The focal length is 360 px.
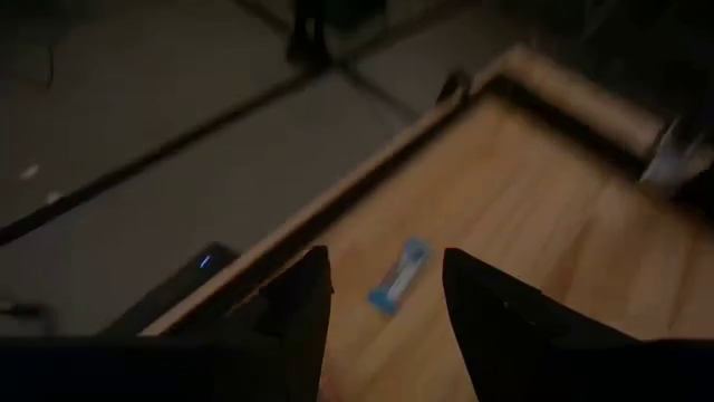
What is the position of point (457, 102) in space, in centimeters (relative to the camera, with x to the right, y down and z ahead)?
(17.1, -17.7, 62.6)

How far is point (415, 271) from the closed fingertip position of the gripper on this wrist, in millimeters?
339

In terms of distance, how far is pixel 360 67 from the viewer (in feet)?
6.93

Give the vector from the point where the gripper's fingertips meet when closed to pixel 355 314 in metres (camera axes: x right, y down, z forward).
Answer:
(-0.015, 0.103, 0.292)

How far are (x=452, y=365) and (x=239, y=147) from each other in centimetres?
147.6

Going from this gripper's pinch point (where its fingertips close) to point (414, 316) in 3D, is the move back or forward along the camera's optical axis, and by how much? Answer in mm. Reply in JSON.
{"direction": "forward", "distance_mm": 300}

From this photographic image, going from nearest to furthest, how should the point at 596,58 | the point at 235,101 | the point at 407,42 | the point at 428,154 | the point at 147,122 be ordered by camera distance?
the point at 428,154 → the point at 147,122 → the point at 235,101 → the point at 407,42 → the point at 596,58

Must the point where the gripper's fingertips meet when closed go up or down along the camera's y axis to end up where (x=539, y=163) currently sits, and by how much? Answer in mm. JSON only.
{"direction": "up", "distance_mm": 85}

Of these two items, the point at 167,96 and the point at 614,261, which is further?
the point at 167,96

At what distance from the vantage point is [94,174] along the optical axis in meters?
1.46

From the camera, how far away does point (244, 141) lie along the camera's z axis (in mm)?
1666

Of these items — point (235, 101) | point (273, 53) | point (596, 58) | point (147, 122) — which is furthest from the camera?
point (596, 58)

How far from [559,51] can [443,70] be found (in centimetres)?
99.6

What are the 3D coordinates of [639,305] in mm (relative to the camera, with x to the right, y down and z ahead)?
(359, 129, 457)

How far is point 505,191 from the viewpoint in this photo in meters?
0.54

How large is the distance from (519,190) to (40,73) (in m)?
2.24

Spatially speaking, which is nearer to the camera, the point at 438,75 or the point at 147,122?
the point at 147,122

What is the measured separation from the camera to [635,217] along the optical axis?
21.37 inches

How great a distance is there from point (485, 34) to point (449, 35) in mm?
297

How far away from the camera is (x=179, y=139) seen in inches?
63.93

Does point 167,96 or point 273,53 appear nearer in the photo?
point 167,96

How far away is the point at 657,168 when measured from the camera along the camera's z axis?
57.9cm

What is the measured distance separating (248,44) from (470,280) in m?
2.32

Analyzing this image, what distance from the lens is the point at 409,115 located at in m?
1.93

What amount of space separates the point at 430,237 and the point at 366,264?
0.10 metres

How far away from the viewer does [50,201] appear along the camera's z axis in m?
1.37

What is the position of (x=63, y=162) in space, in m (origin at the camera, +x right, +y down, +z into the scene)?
(-1.221, -0.172, 1.471)
